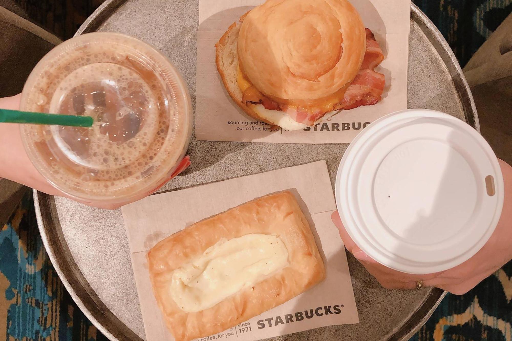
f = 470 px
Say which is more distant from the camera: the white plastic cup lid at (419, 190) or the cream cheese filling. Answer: The cream cheese filling, by depth.
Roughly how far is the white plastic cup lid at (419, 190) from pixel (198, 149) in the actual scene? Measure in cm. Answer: Approximately 14.5 centimetres.
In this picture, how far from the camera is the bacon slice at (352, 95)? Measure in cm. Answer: It's roughly 30.2 centimetres from the lens.
